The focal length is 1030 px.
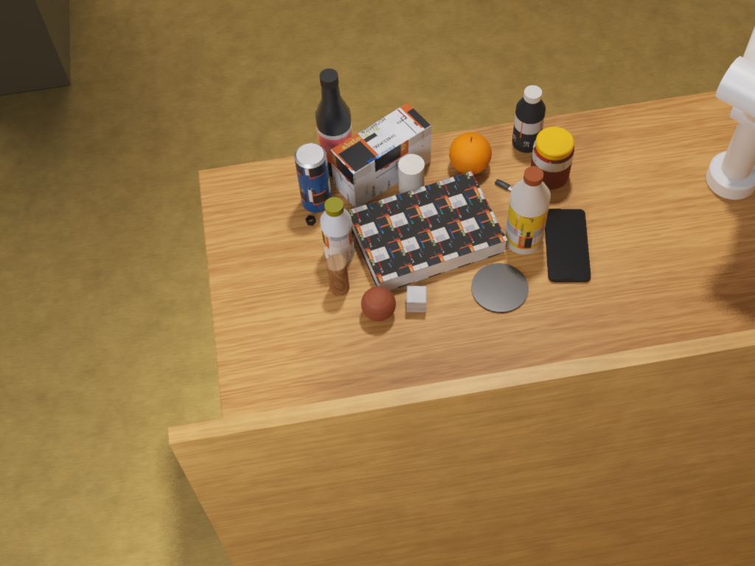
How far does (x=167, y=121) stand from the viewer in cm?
292.0

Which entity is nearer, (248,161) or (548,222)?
(548,222)

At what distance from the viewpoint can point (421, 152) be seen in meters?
1.80

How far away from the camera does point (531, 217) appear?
1642mm

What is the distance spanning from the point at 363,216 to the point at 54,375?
113.3cm

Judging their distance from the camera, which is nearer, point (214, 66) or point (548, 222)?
point (548, 222)

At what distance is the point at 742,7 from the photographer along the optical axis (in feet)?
10.09

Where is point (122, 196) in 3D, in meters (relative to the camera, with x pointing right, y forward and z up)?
(-0.690, 2.786, 0.235)

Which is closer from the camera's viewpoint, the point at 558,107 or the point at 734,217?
the point at 734,217

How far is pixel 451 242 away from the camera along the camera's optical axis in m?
1.71

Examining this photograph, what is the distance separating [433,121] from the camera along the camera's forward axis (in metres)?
2.88

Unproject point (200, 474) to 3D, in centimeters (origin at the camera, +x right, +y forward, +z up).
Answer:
(-20.9, 121.9, -22.7)

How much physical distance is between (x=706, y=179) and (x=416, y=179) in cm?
51.1

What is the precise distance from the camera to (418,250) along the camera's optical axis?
67.06 inches

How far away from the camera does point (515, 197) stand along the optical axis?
5.357ft

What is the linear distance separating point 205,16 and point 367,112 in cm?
63.6

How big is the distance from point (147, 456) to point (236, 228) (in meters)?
0.84
